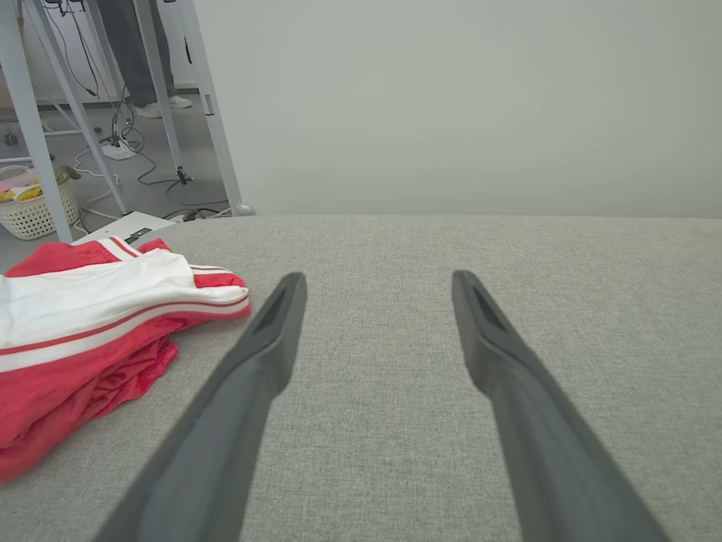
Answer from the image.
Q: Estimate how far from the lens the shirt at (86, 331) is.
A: Approximately 21.3 cm
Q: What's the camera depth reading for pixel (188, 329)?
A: Approximately 29.0 cm
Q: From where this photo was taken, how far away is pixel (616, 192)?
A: Approximately 58.3 cm
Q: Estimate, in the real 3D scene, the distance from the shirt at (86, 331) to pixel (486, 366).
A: Approximately 23.0 cm
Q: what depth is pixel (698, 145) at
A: Approximately 52.0 cm
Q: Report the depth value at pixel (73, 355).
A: Approximately 20.9 cm
